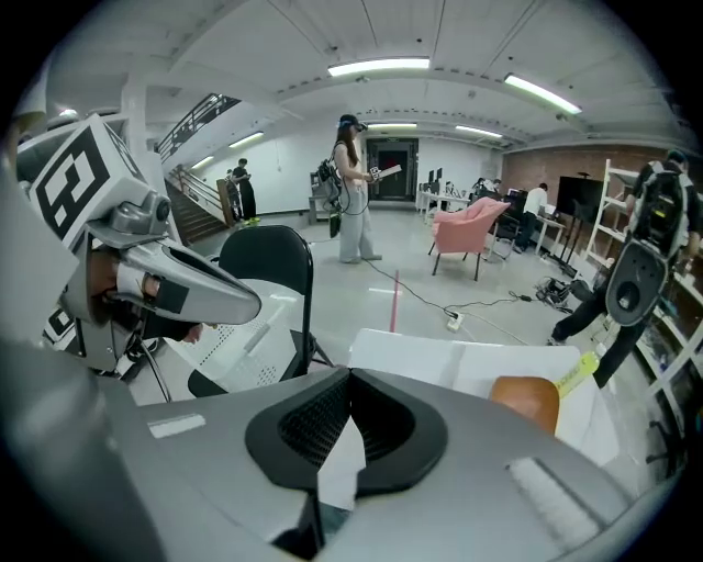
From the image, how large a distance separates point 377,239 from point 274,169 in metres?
3.696

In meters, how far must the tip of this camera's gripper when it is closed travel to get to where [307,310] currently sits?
0.379

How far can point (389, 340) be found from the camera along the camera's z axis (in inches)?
21.13

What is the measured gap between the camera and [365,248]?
204.0cm

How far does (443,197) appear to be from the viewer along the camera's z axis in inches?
99.29

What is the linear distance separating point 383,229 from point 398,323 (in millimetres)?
2537

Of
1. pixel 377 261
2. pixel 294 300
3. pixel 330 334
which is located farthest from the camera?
pixel 377 261

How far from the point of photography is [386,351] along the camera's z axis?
0.502 meters

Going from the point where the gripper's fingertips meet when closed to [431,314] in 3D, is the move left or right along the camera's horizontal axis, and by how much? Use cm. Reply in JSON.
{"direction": "right", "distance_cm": 62.9}

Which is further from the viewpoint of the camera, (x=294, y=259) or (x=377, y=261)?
(x=377, y=261)

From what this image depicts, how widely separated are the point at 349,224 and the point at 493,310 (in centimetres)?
164.0

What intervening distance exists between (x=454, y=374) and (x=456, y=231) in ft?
4.809

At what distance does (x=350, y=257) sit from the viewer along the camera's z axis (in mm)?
2008

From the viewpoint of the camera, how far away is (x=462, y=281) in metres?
1.582

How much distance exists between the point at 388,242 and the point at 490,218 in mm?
1571

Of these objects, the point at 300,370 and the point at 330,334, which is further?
the point at 330,334

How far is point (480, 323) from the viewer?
3.555 ft

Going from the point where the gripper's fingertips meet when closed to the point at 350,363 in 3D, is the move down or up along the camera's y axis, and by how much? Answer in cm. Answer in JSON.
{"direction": "down", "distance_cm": 18.2}

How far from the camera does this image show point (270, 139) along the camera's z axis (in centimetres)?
336.2

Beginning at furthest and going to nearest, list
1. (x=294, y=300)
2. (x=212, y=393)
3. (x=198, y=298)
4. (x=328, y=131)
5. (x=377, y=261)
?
1. (x=328, y=131)
2. (x=377, y=261)
3. (x=294, y=300)
4. (x=212, y=393)
5. (x=198, y=298)

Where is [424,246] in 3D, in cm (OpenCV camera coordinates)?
(113.8, -61.1, 243.4)

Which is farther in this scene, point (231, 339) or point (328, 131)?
point (328, 131)

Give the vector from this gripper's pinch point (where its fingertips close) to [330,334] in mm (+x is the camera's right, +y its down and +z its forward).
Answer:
(-143, 289, 1027)

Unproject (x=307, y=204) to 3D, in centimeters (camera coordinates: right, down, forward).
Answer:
(-119.8, -218.2, 414.3)

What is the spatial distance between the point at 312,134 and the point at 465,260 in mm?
4314

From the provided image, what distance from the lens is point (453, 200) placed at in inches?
95.49

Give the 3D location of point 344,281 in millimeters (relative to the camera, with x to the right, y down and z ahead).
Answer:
(-73, -40, 1688)
